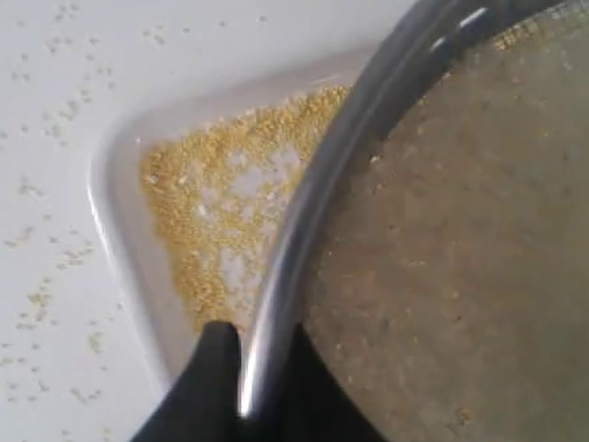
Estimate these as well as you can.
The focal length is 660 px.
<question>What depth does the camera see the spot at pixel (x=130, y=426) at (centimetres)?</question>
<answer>Around 21.6 centimetres</answer>
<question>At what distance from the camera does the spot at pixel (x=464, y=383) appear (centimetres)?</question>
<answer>Around 13.7 centimetres</answer>
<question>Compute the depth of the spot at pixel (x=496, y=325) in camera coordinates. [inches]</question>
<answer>Around 5.4 inches</answer>
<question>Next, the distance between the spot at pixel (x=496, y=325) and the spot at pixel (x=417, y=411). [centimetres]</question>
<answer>Around 2.4 centimetres</answer>
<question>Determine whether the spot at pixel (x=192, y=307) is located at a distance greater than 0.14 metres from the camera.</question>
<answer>Yes</answer>
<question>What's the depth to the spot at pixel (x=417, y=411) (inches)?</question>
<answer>Around 5.3 inches</answer>
